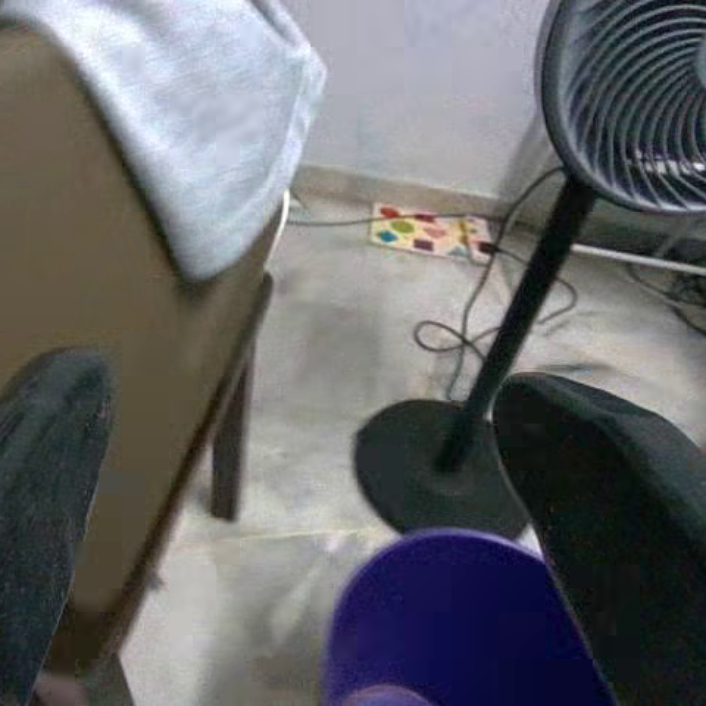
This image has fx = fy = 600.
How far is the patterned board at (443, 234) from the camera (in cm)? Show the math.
True span: about 28.4 cm
Edge pixels: (373, 221), (491, 243)
Span in pixels = sqrt((491 - 373)^2 + (243 - 221)^2) = 120 px
Depth = focal length * true span / span in pixels = 600 * 28.4 / 120 = 142.0 cm
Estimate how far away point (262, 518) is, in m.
0.878
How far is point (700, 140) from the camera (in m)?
0.479
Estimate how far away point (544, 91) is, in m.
0.483
